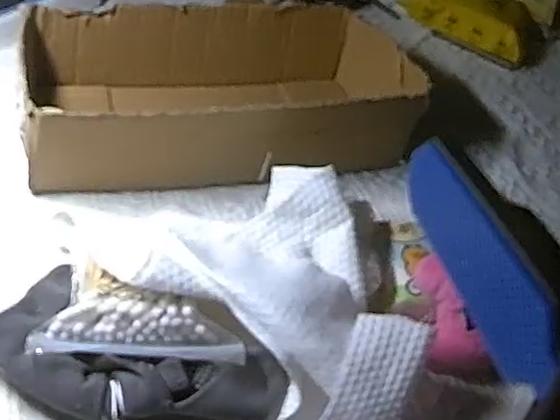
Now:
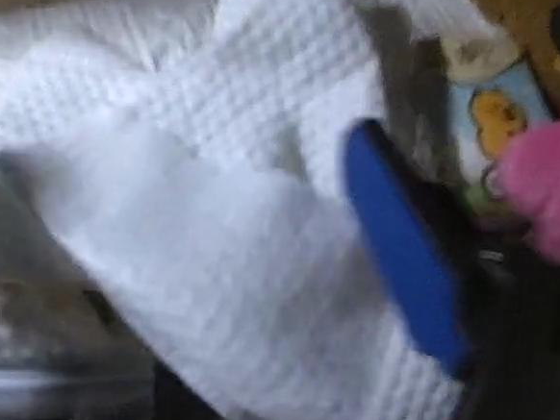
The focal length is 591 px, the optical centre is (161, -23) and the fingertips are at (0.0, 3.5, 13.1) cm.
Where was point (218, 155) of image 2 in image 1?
[273, 255]
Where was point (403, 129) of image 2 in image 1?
[363, 251]
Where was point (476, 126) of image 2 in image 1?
[405, 261]
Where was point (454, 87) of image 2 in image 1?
[395, 244]
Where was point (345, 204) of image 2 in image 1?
[335, 273]
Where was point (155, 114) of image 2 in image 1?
[242, 238]
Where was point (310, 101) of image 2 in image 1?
[318, 237]
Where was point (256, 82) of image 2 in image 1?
[292, 226]
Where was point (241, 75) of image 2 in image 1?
[285, 223]
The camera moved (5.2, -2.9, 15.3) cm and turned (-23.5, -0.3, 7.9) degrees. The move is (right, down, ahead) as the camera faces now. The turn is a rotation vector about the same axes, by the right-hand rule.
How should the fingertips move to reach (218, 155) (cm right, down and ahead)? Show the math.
Match in image 1: (273, 255)
Lens distortion: too large to triangulate
Depth by eye ≈ 13.3 cm
Right of the camera ≈ 1.3 cm
Down from the camera ≈ 4.2 cm
Offset = (right, down, depth) - fingertips = (1.3, 4.2, 13.3) - (0.0, 3.5, 13.1) = (1.3, 0.7, 0.2) cm
Would closing now pinch that exact spot? yes
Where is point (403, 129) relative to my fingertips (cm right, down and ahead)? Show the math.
Match in image 1: (363, 251)
Lens distortion: too large to triangulate
Depth by eye ≈ 13.2 cm
Right of the camera ≈ 5.9 cm
Down from the camera ≈ 3.7 cm
Offset = (right, down, depth) - fingertips = (5.9, 3.7, 13.2) - (0.0, 3.5, 13.1) = (5.9, 0.2, 0.1) cm
Would closing now pinch that exact spot? no
